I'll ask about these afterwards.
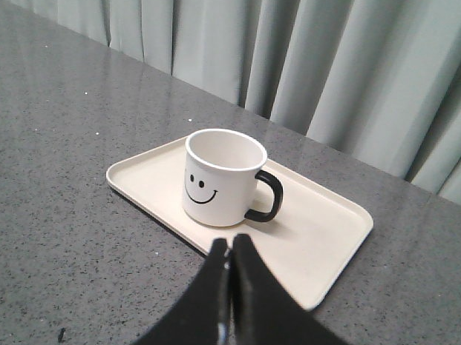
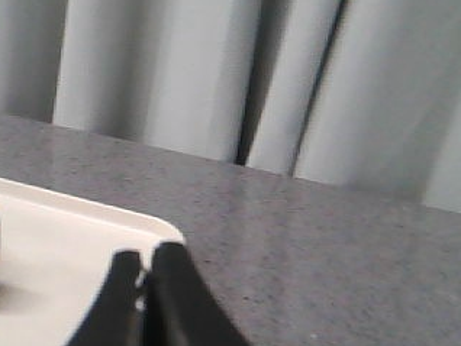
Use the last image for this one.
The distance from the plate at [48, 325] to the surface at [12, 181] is 0.16 metres.
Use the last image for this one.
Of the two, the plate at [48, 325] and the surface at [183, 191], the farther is the surface at [183, 191].
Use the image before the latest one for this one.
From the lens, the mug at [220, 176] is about 0.38 metres away.
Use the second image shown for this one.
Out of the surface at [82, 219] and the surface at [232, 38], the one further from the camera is the surface at [232, 38].
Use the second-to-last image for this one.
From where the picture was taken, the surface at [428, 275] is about 0.43 metres away.
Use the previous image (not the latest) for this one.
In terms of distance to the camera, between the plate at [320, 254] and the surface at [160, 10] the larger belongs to the surface at [160, 10].
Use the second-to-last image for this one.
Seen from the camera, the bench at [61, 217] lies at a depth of 0.40 metres.
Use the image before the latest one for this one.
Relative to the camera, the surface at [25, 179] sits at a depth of 0.45 metres.
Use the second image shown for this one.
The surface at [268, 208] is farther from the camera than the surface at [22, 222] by 0.09 metres.
